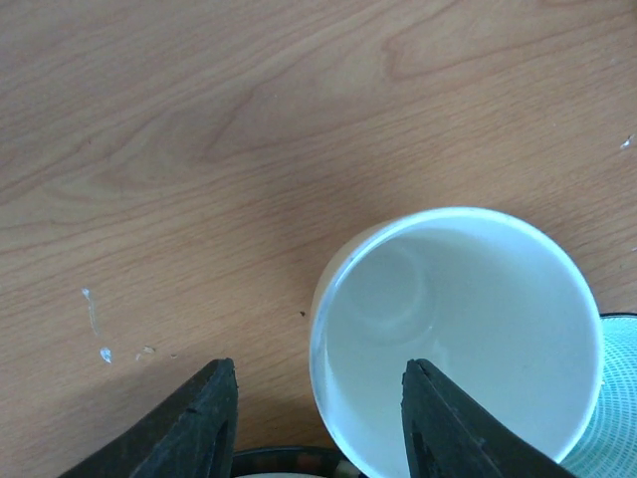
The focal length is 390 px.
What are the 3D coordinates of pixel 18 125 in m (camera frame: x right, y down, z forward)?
(-0.156, -0.060, 0.202)

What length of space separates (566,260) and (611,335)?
113 mm

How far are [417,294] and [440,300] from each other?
0.041 ft

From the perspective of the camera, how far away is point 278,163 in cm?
20.5

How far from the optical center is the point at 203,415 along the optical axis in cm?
7.1

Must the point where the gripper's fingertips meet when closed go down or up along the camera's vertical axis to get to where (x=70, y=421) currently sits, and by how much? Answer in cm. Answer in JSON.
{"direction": "down", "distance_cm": 6.2}

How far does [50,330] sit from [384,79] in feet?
0.726

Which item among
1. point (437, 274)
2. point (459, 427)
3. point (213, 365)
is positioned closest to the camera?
point (459, 427)

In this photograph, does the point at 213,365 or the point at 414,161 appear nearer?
the point at 213,365

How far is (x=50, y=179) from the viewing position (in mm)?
203

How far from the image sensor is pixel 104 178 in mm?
203

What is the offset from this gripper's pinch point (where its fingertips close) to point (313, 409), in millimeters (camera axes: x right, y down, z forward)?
(-3, 56, 113)

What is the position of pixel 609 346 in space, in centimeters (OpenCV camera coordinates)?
(14.5, 5.2, 18.9)

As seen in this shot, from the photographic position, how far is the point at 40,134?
0.663 ft

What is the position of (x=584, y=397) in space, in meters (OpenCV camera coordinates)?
(0.075, 0.044, 0.107)

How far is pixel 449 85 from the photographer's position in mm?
206

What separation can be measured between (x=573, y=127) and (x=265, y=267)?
18.1 cm

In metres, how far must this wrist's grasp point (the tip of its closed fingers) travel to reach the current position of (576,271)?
0.076

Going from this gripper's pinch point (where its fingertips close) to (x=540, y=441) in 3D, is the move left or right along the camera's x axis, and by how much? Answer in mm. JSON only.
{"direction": "right", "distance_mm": 64}

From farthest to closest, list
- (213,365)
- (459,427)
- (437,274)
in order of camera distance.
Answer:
(437,274)
(213,365)
(459,427)

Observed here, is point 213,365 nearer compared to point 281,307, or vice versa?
point 213,365

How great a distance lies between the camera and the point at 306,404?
207mm

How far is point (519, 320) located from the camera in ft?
0.440

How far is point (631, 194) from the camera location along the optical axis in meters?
0.208

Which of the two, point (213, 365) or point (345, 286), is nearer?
point (213, 365)

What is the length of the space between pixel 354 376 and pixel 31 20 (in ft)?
0.803

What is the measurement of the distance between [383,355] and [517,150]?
12.9cm
